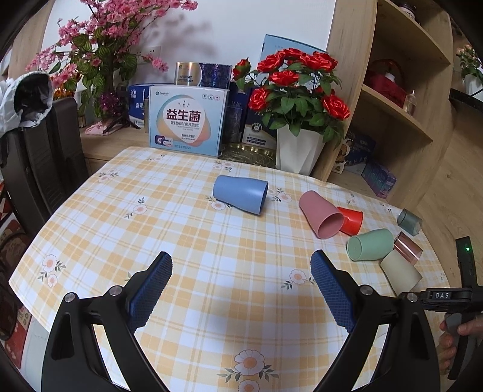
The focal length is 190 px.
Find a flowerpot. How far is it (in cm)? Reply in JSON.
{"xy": [297, 153], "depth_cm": 53.1}
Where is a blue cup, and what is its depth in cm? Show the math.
Pixel: (245, 194)
Edge pixels: (235, 206), (244, 177)
Span in pixels = √((244 − 235)² + (206 − 177)²) = 30 px
True span ≈ 6.2 cm
Depth = focal length × true span ÷ span in pixels = 190 × 6.2 ÷ 30 = 39.3 cm
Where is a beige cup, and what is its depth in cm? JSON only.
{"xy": [393, 267], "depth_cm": 28.2}
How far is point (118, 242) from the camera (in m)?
0.273
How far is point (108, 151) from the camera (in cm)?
58.4
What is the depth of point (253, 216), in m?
0.397
